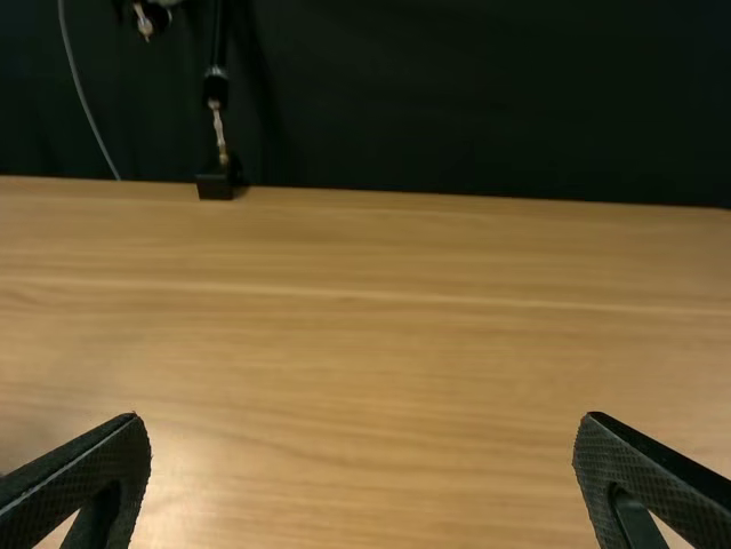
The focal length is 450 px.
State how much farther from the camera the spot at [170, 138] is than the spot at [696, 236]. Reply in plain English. Something like 18.8cm.
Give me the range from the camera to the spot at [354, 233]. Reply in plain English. Roughly 52.7cm.
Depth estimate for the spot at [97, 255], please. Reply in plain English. 48.2cm from the camera.
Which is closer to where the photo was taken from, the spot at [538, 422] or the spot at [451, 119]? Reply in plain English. Going with the spot at [538, 422].
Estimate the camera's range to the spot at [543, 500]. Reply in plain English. 26.7cm.
